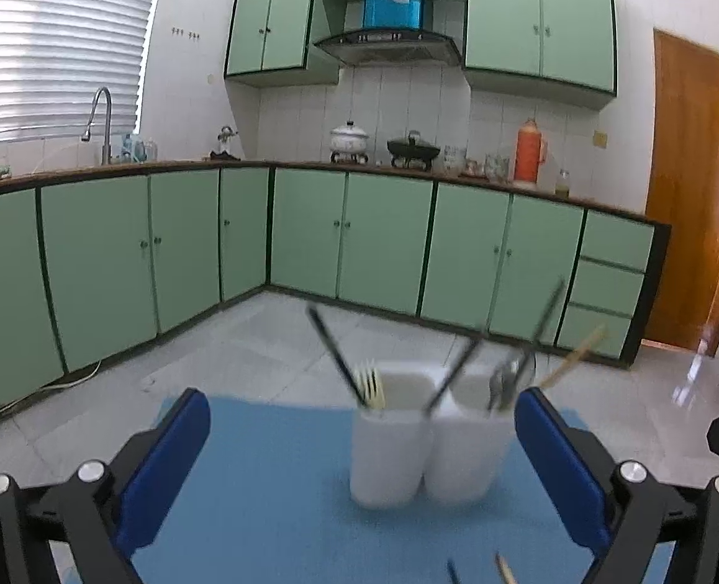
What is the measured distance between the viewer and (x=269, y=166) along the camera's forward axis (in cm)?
204.9

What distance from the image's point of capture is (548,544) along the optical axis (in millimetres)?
272

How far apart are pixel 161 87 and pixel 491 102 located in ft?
6.367

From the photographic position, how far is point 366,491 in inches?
12.57

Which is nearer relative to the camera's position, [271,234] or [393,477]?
[393,477]

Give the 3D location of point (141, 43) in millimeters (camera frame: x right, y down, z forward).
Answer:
(-1183, -1345, 1490)

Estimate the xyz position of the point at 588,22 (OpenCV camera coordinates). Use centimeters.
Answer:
(113.2, -133.6, 127.4)

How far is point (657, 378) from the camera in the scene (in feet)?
5.051

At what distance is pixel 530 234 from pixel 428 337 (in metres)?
0.711

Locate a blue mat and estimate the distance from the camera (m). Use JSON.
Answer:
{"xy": [268, 534], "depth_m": 0.282}

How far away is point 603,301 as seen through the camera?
5.187 ft

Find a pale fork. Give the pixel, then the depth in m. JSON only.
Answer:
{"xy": [370, 385], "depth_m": 0.305}

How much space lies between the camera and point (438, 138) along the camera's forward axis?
2196 millimetres

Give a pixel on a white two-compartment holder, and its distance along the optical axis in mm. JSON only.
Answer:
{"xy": [423, 456], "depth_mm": 309}

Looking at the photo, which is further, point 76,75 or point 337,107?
point 337,107

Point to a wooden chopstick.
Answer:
(575, 355)

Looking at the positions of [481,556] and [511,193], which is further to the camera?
[511,193]

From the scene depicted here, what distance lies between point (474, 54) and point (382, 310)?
4.751 feet

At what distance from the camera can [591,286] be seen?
158.8cm

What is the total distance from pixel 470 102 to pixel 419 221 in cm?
92.2

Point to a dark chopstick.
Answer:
(333, 354)

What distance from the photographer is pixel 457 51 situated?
1.736 metres
